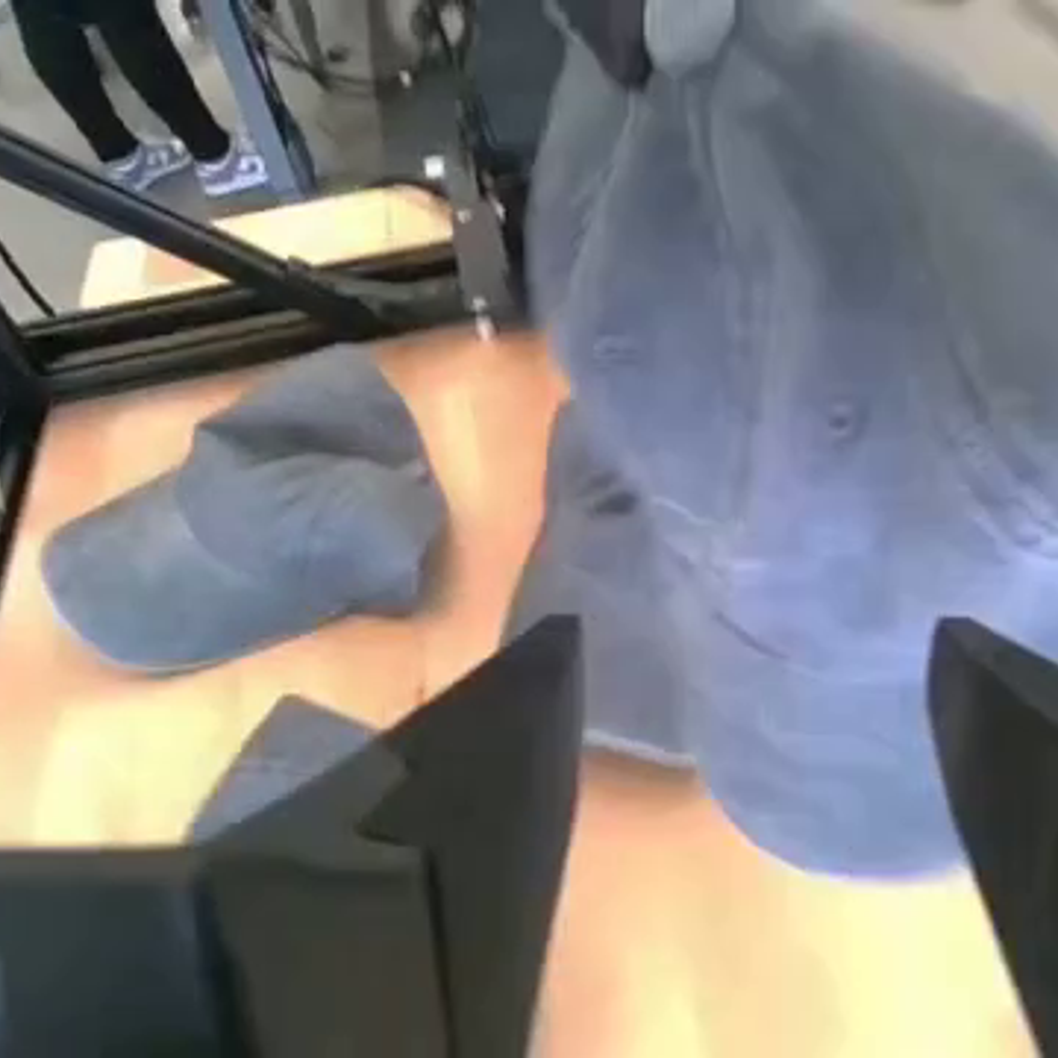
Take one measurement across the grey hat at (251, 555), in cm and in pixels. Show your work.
Actual span ≈ 19.5 cm
Edge pixels: (111, 659), (417, 435)
Span in pixels = sqrt((417 - 111)^2 + (659 - 435)^2) = 379 px
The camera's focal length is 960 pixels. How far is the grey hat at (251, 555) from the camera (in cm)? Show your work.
Depth = focal length * actual span / span in pixels = 960 * 19.5 / 379 = 49.4 cm
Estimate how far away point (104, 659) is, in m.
0.51
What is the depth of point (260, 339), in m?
0.65
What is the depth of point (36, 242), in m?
0.61
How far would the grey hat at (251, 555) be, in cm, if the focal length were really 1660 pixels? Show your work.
Depth = focal length * actual span / span in pixels = 1660 * 19.5 / 379 = 85.4 cm
